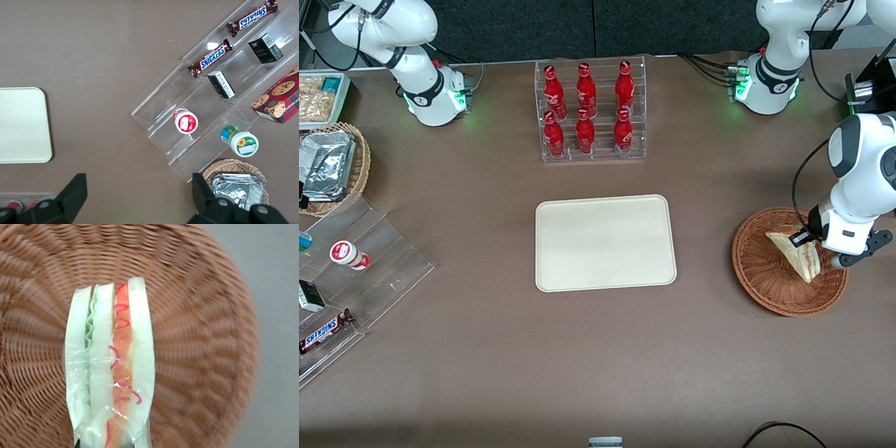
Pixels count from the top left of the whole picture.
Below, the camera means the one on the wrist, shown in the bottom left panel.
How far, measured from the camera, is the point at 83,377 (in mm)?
152

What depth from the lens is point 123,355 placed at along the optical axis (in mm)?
156

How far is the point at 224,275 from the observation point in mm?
257

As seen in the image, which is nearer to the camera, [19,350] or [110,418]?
[110,418]

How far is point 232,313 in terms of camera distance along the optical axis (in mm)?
272

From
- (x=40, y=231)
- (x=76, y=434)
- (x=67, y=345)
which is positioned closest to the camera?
(x=76, y=434)

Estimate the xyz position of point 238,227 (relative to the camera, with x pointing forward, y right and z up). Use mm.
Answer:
(310, 91, 112)

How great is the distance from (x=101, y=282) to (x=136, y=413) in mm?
183

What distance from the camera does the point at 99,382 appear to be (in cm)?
14.6

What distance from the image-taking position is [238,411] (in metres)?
0.276

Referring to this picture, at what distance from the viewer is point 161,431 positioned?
1.027 feet

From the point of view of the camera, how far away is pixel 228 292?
0.857ft

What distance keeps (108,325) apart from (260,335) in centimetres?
21.5

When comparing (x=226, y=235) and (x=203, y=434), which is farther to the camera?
(x=226, y=235)

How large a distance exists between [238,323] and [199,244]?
0.255ft

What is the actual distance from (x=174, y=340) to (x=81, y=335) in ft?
0.509

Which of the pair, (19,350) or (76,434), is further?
(19,350)

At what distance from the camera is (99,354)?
0.156m

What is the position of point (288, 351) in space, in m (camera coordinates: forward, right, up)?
(0.332, 0.153, -0.017)

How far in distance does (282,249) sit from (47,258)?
0.793ft

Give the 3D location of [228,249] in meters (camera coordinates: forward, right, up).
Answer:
(0.313, 0.082, 0.089)

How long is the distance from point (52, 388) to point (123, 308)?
0.179 metres

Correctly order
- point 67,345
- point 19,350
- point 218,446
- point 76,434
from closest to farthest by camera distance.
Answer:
point 76,434 < point 67,345 < point 218,446 < point 19,350
